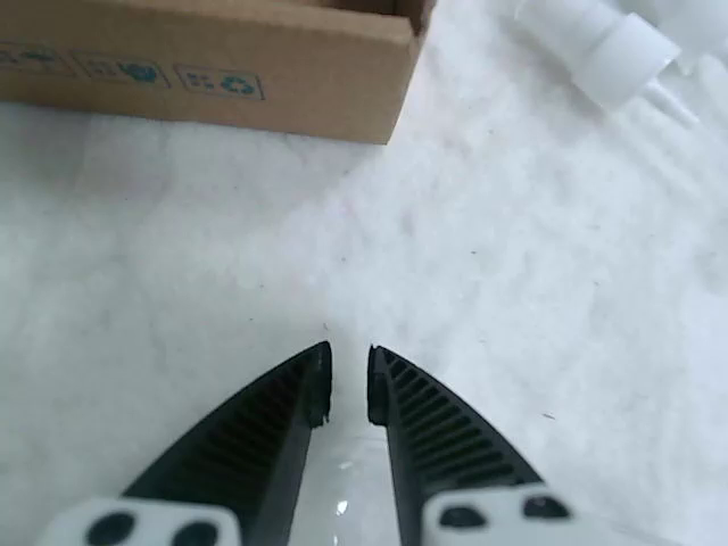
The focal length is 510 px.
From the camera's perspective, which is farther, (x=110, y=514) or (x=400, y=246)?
(x=400, y=246)

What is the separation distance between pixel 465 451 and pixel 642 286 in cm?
10.2

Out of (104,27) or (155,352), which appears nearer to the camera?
(104,27)

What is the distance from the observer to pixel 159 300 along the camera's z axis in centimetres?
15.5

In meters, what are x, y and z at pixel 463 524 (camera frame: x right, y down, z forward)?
(0.013, 0.036, 0.074)

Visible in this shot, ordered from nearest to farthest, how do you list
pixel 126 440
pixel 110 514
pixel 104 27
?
1. pixel 110 514
2. pixel 104 27
3. pixel 126 440

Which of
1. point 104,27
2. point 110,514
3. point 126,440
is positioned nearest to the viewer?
point 110,514

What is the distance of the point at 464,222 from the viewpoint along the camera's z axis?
0.162 meters

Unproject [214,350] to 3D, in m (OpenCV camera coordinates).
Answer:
(-0.048, 0.023, 0.154)

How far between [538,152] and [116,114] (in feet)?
0.438

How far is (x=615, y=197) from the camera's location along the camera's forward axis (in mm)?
165

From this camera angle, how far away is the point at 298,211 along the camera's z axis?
16.0 centimetres

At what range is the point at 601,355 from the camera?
0.160 meters

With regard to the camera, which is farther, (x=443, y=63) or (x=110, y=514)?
(x=443, y=63)

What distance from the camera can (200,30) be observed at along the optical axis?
0.107 meters

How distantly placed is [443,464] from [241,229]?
0.099 meters

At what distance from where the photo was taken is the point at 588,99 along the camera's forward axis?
16.7 centimetres

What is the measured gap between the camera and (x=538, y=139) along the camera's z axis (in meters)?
0.165

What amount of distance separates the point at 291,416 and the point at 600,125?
0.133m

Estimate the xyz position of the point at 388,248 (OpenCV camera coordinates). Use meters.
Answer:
(0.004, -0.008, 0.160)

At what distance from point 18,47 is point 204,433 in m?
0.101

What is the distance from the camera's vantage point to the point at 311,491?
5.92 inches

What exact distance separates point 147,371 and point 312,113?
0.090 metres
